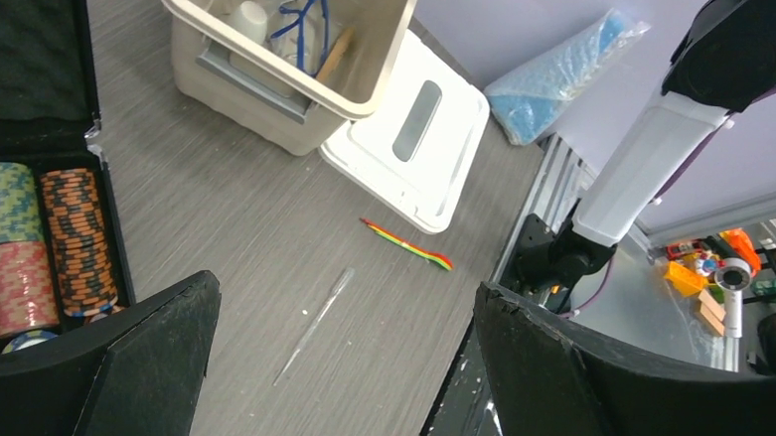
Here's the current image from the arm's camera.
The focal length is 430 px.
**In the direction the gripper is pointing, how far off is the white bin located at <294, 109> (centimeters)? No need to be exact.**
Close to 26 cm.

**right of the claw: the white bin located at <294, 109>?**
no

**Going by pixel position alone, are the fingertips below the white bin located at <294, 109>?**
Yes.

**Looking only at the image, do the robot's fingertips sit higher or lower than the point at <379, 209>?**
In the image, the robot's fingertips appear lower than the point at <379, 209>.

